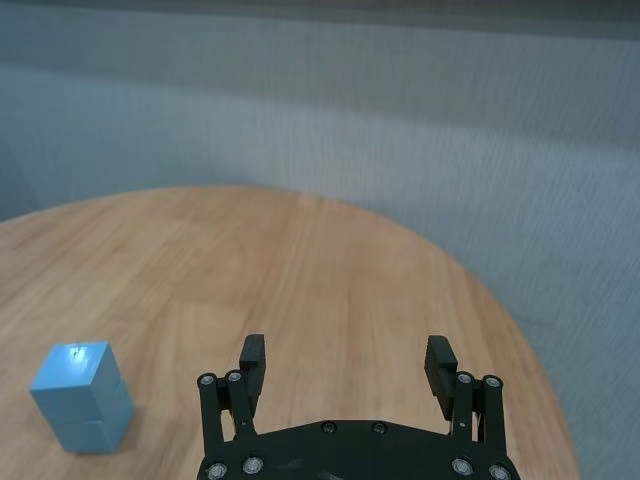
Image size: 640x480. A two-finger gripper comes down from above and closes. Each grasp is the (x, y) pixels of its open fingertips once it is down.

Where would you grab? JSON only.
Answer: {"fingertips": [[61, 464], [113, 349]]}

